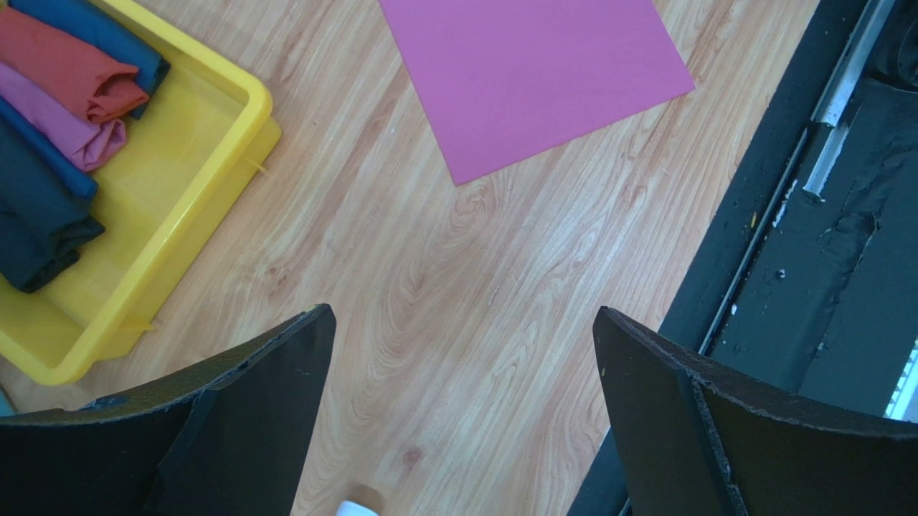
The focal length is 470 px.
how far is the yellow bin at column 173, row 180 off the gripper centerline, left or right? (Unit: centimeters) -> 24.1 to the left
Tell me the along-axis distance from the gripper's tips to the yellow bin. (Unit: centimeters) -> 21.2
